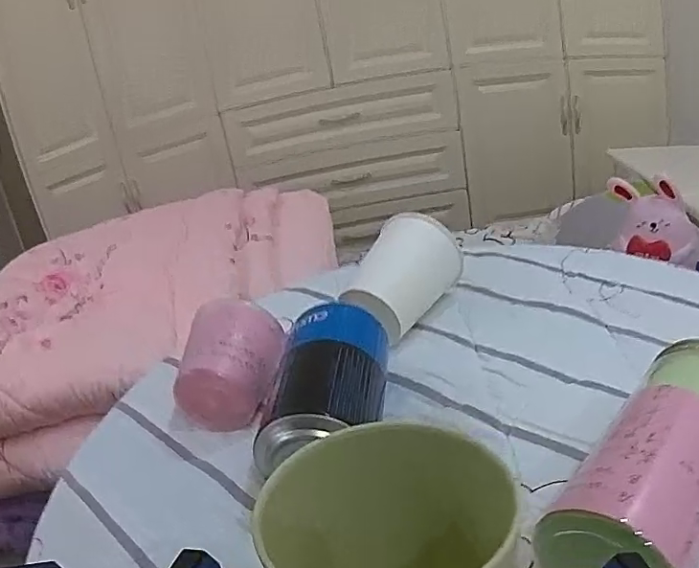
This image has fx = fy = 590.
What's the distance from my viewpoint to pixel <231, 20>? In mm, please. 1814 mm
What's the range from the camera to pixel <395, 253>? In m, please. 0.428 m
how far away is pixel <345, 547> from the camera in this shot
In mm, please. 198 mm
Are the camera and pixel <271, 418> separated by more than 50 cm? no
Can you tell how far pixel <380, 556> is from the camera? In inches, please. 8.2 in
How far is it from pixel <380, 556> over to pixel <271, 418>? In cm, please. 9.9 cm
